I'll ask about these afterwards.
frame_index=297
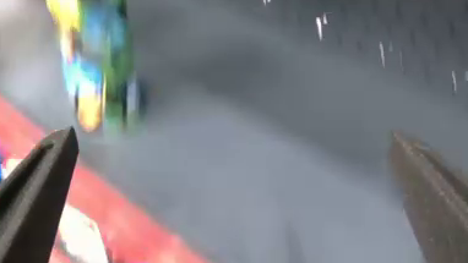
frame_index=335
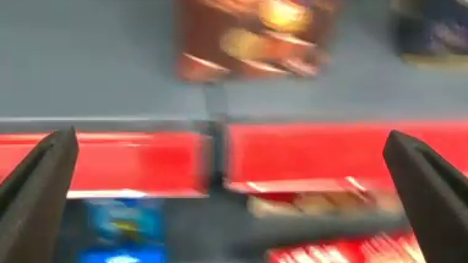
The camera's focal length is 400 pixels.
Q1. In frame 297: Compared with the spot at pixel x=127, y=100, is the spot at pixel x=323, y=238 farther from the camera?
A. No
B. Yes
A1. A

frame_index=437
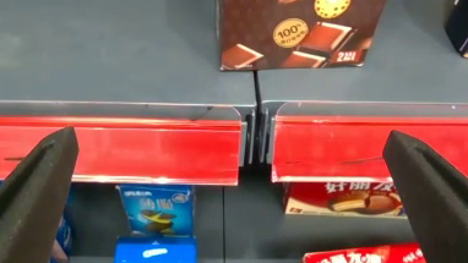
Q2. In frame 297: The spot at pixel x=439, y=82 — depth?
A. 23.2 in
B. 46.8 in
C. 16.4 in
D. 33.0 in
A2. C

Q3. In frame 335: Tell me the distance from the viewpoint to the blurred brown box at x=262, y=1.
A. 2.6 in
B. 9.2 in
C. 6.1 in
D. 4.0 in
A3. B

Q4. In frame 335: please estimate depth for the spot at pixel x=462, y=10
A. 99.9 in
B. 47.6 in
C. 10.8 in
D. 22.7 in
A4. C

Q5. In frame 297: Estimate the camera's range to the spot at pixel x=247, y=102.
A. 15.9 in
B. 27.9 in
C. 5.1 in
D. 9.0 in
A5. A

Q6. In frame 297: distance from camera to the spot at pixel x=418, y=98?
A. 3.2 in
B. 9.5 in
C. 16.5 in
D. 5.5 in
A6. C

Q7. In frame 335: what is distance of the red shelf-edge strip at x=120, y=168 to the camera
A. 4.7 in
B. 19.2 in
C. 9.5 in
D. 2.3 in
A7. C

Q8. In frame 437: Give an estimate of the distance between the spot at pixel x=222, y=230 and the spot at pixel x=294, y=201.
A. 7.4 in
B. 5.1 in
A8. B

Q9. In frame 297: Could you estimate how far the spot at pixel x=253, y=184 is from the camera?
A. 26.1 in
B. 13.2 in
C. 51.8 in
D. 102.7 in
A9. B

